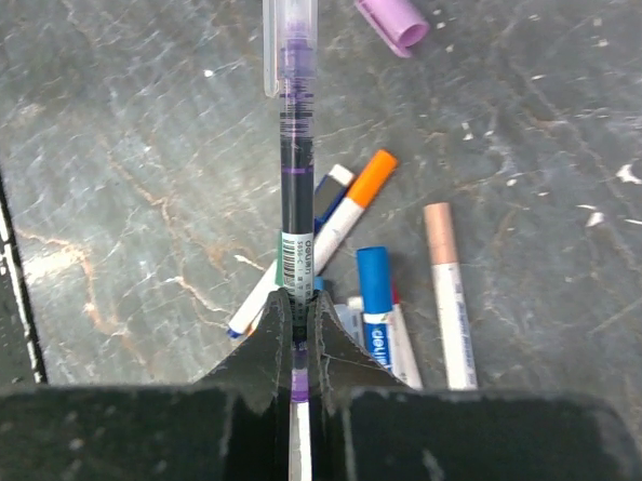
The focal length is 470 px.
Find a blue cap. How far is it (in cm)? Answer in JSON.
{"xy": [372, 256], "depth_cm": 22.0}
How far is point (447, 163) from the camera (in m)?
0.240
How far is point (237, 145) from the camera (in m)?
0.269
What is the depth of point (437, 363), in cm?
24.0
